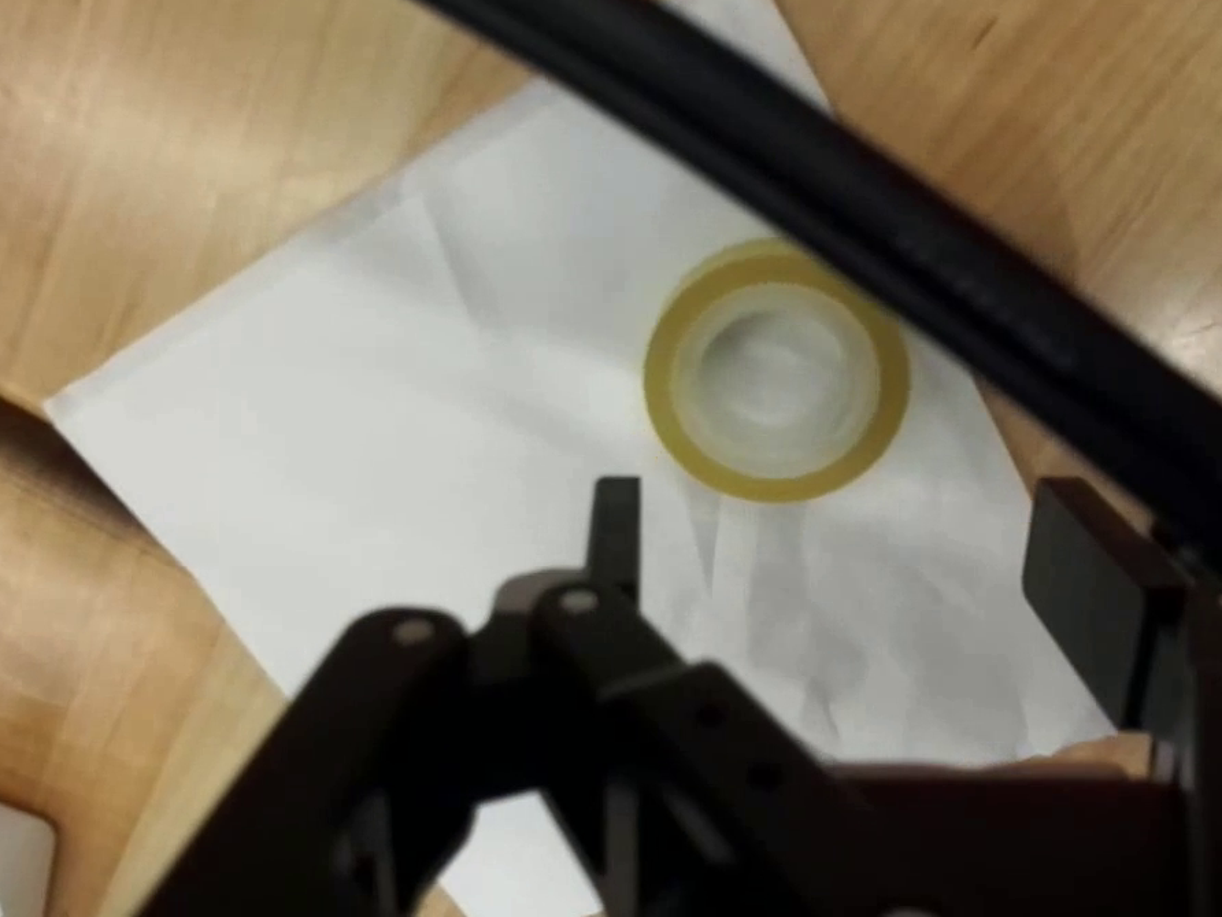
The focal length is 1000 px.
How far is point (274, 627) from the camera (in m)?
0.226
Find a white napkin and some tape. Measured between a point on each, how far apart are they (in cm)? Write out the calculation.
White napkin: pixel (356, 432), depth: about 20.5 cm
Tape: pixel (776, 352), depth: about 18.8 cm
Difference in the image plane: about 8.5 cm
Depth difference = 20.5 - 18.8 = 1.7 cm
Distance = sqrt(difference in the image plane^2 + depth difference^2) = sqrt(8.5^2 + 1.7^2) = 8.7 cm
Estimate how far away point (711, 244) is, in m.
0.182
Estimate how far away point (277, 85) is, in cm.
18.2
